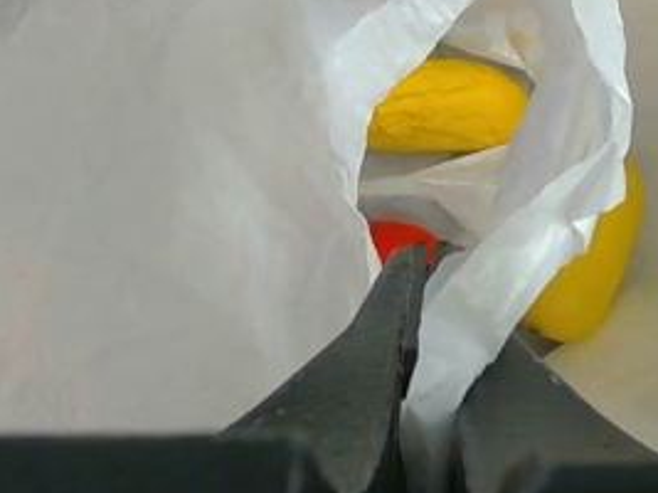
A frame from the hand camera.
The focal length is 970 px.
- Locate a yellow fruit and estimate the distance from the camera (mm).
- (447, 107), 477 mm
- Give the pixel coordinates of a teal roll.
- This image doesn't seem to have a teal roll in it.
